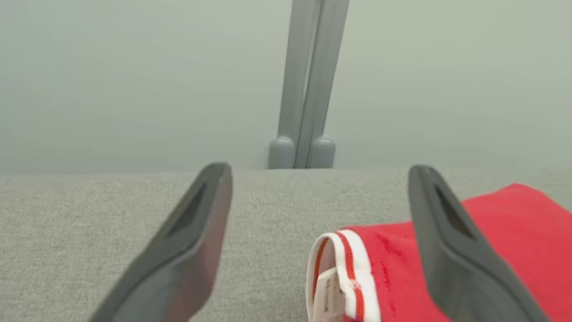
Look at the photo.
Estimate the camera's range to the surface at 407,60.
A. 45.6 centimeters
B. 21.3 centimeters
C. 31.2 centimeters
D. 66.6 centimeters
D. 66.6 centimeters

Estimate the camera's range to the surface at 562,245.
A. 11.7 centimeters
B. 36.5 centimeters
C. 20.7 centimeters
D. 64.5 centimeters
C. 20.7 centimeters

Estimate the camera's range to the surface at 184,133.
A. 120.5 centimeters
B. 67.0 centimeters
B. 67.0 centimeters

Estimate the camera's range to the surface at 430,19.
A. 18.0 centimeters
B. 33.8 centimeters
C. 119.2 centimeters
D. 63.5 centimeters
D. 63.5 centimeters

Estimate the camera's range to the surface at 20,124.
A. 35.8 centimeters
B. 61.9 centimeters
B. 61.9 centimeters

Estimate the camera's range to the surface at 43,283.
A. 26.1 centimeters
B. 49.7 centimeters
A. 26.1 centimeters

